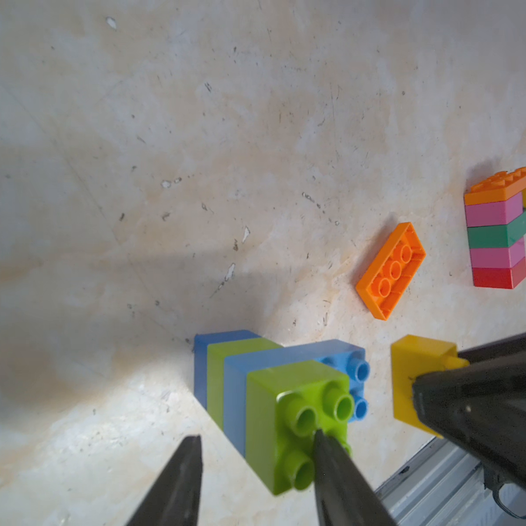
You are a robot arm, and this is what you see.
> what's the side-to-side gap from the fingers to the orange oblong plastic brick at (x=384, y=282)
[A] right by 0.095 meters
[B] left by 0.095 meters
A
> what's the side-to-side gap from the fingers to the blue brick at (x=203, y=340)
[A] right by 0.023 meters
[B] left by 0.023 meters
B
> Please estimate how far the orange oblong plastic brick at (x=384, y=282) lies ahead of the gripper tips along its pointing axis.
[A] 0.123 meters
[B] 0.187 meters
A
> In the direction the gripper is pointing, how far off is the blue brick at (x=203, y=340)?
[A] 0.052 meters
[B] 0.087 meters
A
